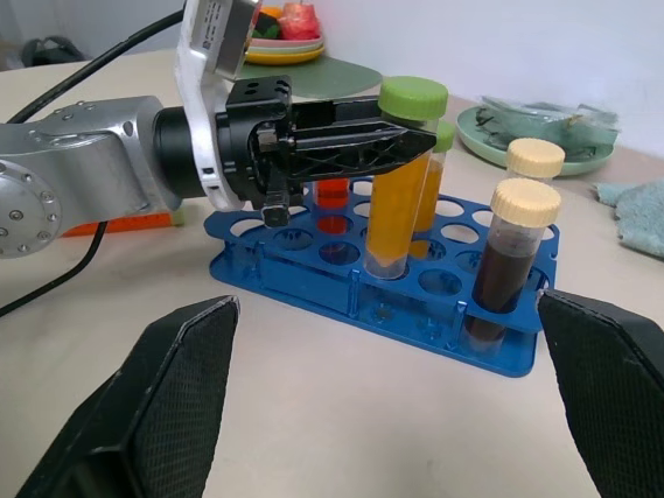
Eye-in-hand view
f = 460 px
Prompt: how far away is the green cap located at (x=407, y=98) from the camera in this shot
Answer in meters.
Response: About 0.213 meters

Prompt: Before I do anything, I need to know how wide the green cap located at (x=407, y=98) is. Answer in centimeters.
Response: About 3.2 centimeters

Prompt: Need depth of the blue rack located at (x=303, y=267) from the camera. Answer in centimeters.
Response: About 30.5 centimeters

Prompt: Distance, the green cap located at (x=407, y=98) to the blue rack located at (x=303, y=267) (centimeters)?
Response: About 13.2 centimeters

